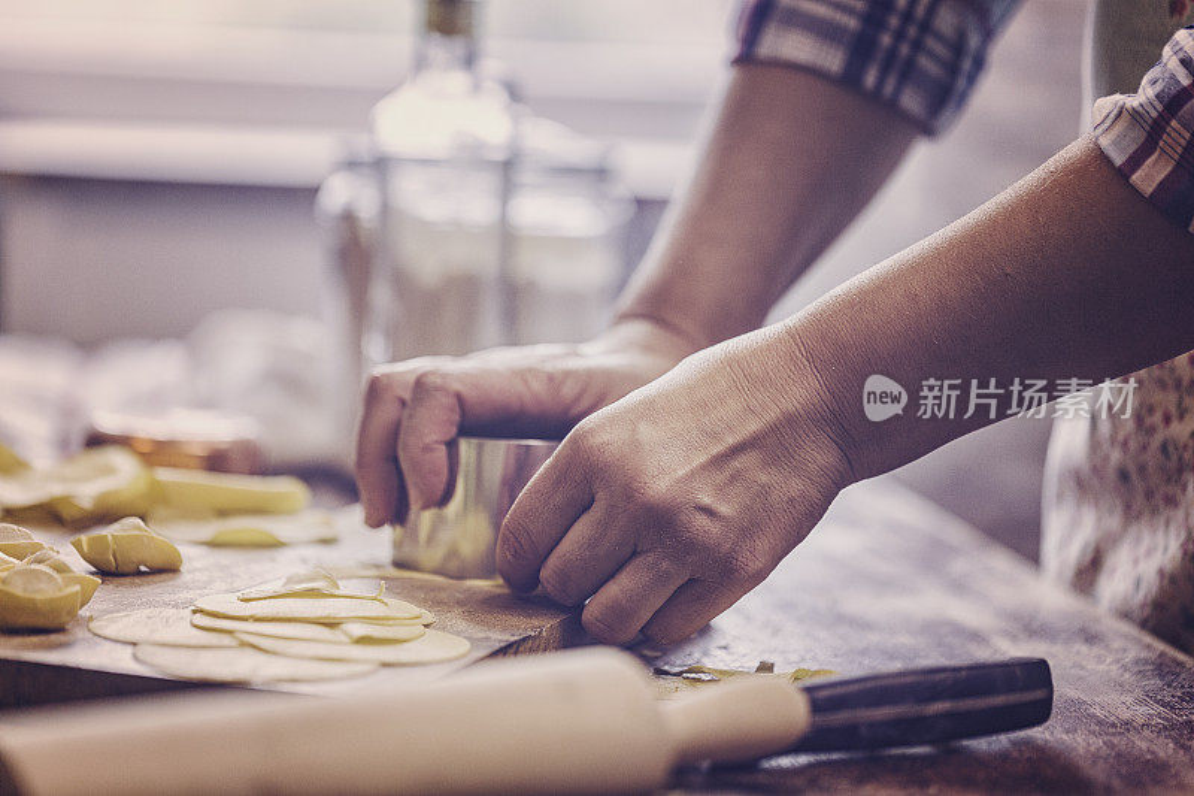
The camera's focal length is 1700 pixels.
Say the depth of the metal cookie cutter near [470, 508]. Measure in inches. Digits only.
22
